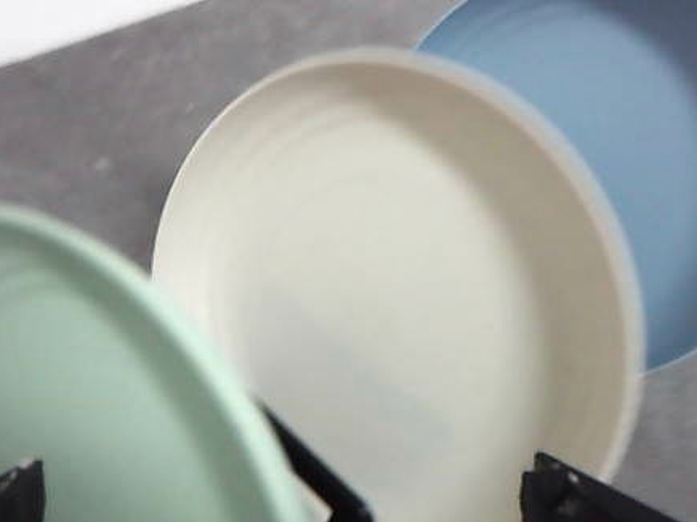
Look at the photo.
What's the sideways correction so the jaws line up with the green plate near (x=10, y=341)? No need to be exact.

3 inches left

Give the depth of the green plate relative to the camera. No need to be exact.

9 inches

